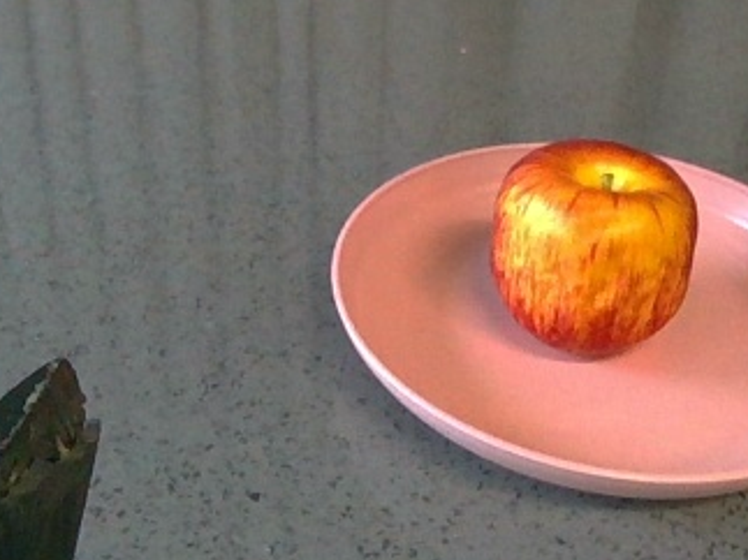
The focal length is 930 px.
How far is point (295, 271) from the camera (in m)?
0.378
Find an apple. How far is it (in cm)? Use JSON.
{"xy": [594, 246], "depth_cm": 29.2}
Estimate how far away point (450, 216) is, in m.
0.391
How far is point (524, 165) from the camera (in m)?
0.326
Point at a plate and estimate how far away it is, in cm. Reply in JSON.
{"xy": [723, 382], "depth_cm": 31.7}
